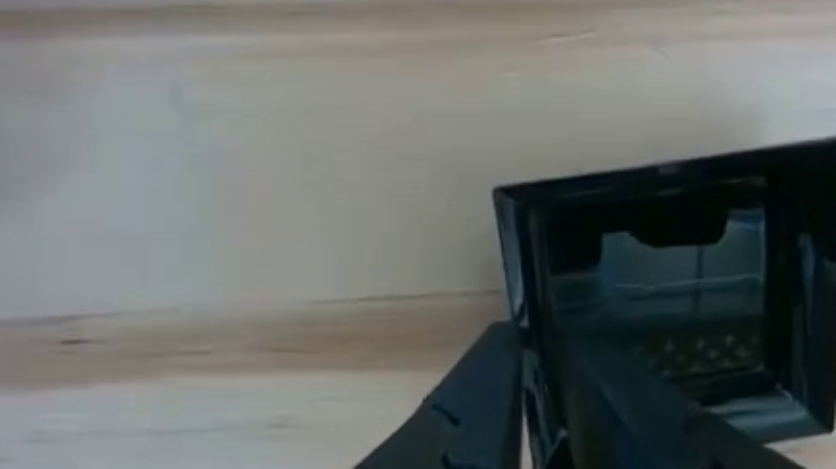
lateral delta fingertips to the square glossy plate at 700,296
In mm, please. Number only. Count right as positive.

30

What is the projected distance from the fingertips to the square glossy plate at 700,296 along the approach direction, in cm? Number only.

1.3

